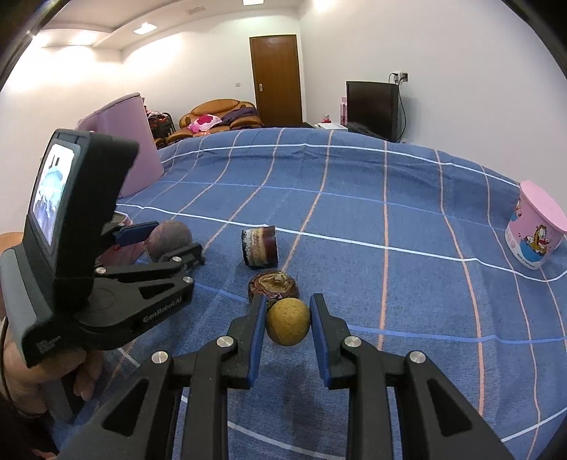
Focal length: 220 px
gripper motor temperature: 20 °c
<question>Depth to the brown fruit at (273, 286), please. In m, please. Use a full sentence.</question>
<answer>The distance from the camera to the brown fruit at (273, 286) is 0.151 m.</answer>
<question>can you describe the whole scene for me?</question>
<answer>a hand-held gripper is reaching over a table covered with a striped cloth, with a few roundish items near its jaws. there's a pink container with a cartoon picture off to the right. behind the table you can see a brown couch, a closed door and a dark screen against pale walls.</answer>
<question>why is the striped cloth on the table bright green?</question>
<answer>it's not green, it's blue</answer>
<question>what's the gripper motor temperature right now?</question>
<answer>the gripper motor is at 20 °c.</answer>
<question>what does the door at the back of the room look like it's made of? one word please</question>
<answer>wood</answer>
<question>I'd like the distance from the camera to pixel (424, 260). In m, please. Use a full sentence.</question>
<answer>From where the picture was taken, pixel (424, 260) is about 0.180 m away.</answer>
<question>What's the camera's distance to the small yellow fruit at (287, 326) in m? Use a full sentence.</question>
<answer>The distance from the camera to the small yellow fruit at (287, 326) is 0.107 m.</answer>
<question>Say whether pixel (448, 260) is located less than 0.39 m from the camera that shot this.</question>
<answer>Yes</answer>
